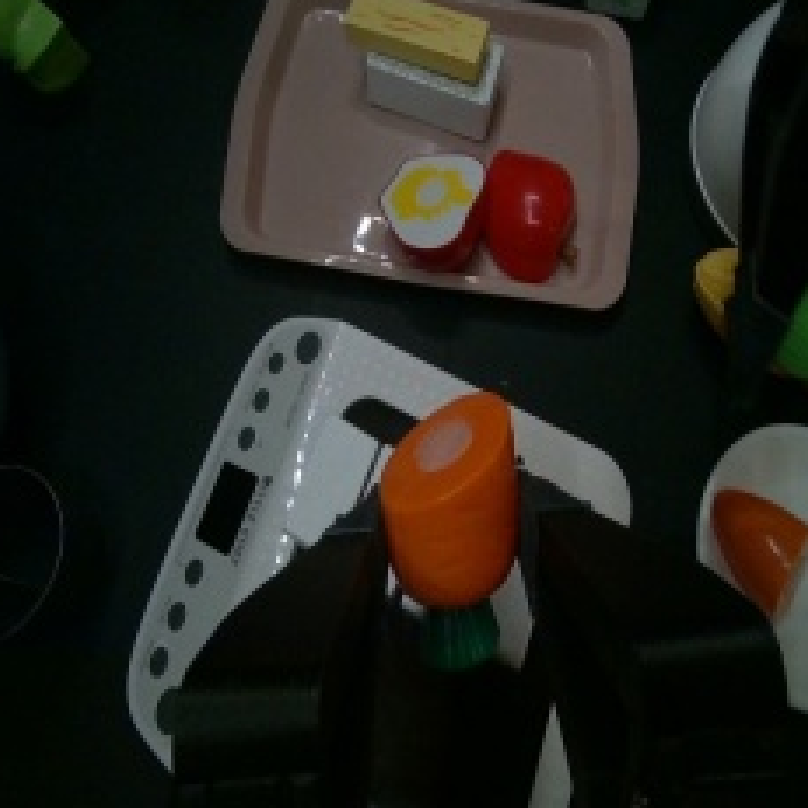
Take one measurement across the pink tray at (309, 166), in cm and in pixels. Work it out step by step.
Actual size ≈ 22.9 cm
Edge pixels: (234, 109), (636, 167)
Size in the image = √((636 − 234)² + (167 − 109)²) = 406 px
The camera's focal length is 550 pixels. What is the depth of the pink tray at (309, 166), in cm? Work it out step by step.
Distance from the camera = focal length × actual size / size in the image = 550 × 22.9 / 406 = 31.0 cm
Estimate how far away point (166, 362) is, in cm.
27.8
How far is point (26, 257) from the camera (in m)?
0.296
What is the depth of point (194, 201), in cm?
30.7
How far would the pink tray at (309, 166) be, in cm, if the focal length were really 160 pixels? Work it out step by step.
Distance from the camera = focal length × actual size / size in the image = 160 × 22.9 / 406 = 9.0 cm
